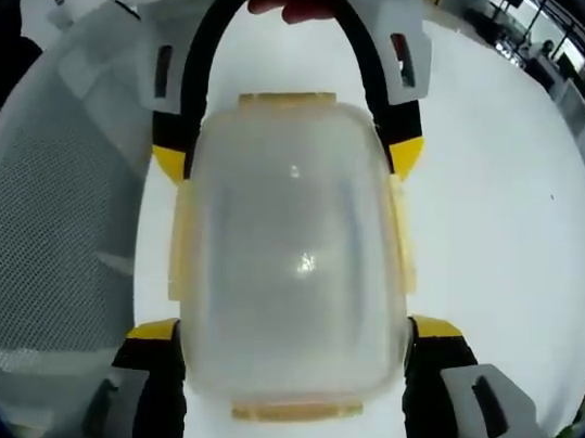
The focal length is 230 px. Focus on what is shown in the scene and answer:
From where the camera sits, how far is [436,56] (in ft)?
0.909

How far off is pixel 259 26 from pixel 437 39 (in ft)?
1.255

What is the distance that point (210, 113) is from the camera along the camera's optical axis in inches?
8.58

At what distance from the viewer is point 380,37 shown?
0.070 metres

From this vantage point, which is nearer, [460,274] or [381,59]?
[381,59]

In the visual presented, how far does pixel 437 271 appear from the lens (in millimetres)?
171

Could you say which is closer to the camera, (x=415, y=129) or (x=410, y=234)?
(x=415, y=129)

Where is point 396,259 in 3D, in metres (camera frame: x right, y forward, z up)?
(0.083, 0.168, -0.033)

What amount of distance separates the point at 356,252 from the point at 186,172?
0.140 meters

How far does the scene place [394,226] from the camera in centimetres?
17.5

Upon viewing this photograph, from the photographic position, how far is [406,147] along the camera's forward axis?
0.120m

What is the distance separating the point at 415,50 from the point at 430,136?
0.174 metres

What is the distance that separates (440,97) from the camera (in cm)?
23.8

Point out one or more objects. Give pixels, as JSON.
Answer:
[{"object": "container", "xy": [289, 259]}]

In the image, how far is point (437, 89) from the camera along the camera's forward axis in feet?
0.800

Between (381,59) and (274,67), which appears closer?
(381,59)

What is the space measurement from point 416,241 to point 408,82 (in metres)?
0.134

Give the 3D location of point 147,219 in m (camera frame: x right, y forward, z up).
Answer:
(-0.135, 0.183, -0.001)
